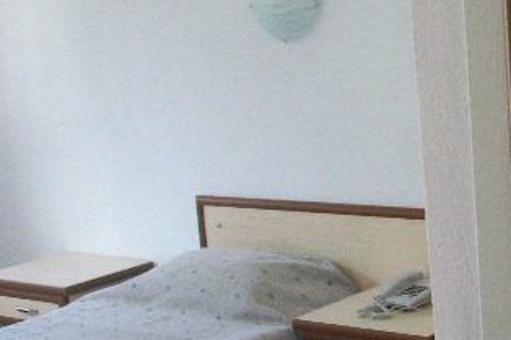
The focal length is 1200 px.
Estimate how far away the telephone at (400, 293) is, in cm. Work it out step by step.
Edges: (360, 312), (431, 294)
Actual size across the line of sight ≈ 22.5 cm
Size in pixels = √((431 - 360)² + (312 - 294)²) = 73 px
Distance from the camera = focal length · actual size / size in pixels = 1200 · 22.5 / 73 = 369.9 cm
